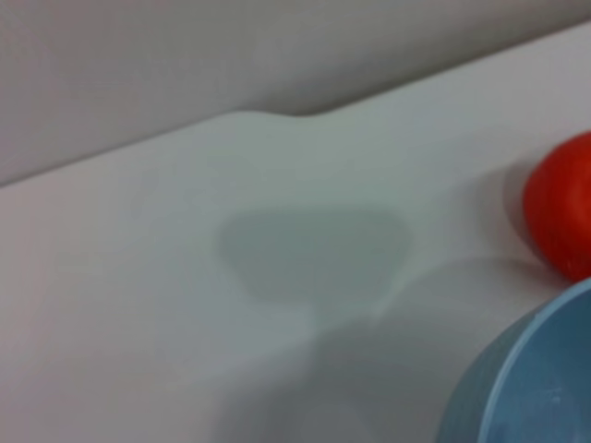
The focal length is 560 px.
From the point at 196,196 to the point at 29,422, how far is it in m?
0.142

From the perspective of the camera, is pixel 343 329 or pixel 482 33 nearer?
pixel 343 329

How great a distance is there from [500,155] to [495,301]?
8.8cm

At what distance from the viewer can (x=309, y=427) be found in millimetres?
267

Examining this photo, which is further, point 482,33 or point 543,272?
point 482,33

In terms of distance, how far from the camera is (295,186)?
1.060 feet

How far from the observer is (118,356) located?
286 millimetres

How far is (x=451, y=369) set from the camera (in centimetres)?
27.5

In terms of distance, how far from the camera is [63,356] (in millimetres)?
288

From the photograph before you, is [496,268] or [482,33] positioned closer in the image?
[496,268]

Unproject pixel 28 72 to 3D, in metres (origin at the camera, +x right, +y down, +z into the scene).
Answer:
(-0.124, -0.072, 0.270)

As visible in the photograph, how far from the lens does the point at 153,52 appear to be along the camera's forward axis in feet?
0.939

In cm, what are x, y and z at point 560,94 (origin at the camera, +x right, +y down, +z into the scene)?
(16.3, -7.8, 34.1)

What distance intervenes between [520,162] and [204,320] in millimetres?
197

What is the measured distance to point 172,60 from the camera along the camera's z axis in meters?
0.295

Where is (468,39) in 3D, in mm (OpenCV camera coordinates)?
(117, -121, 371)

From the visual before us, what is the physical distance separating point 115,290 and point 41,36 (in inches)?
5.12

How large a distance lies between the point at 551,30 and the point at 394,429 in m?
0.297

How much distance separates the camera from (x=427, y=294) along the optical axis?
29.2 centimetres

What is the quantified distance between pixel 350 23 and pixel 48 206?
0.201m

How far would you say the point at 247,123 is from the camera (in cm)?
34.4
